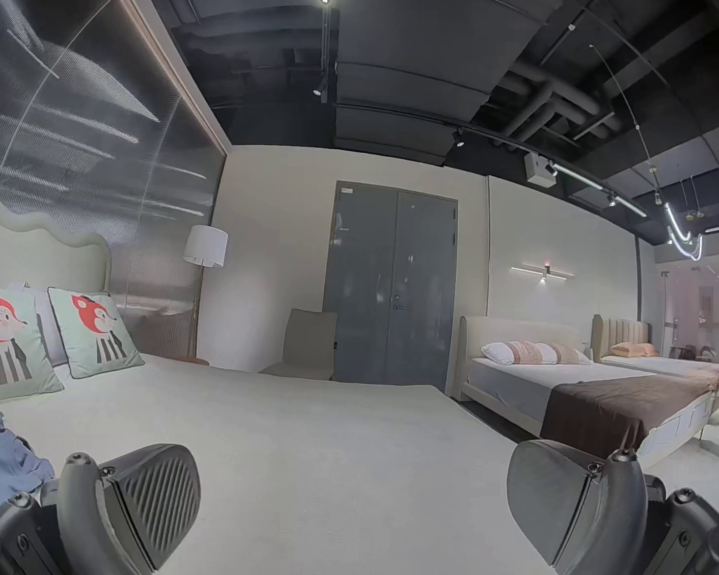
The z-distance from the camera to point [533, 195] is 331.0 cm.
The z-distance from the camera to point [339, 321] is 288.5 cm.
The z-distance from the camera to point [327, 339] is 199.3 cm.
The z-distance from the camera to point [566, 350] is 254.3 cm.
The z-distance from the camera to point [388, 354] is 291.9 cm.
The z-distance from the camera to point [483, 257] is 313.9 cm.
